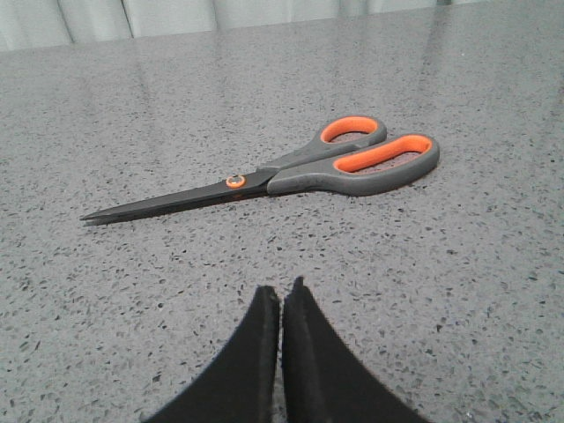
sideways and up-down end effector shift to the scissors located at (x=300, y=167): right 1.2 centimeters; up 0.1 centimeters
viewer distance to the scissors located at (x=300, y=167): 24.0 centimeters
